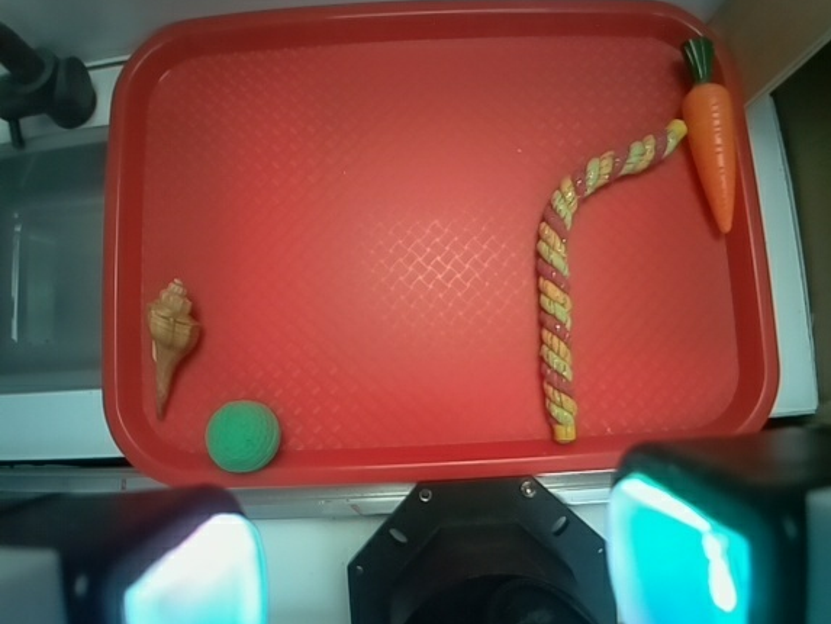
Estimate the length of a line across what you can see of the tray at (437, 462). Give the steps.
Physical size ≈ 39.8 cm
Edges: (104, 259), (759, 221)
Size in pixels = √((759 − 104)² + (259 − 221)²) = 656 px
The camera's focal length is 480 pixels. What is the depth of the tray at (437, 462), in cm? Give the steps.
Depth = focal length × physical size ÷ size in pixels = 480 × 39.8 ÷ 656 = 29.1 cm
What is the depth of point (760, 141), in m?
0.30
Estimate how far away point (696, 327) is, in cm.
28.7
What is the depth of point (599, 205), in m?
0.29
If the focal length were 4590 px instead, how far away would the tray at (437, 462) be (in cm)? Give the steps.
Depth = focal length × physical size ÷ size in pixels = 4590 × 39.8 ÷ 656 = 278.5 cm
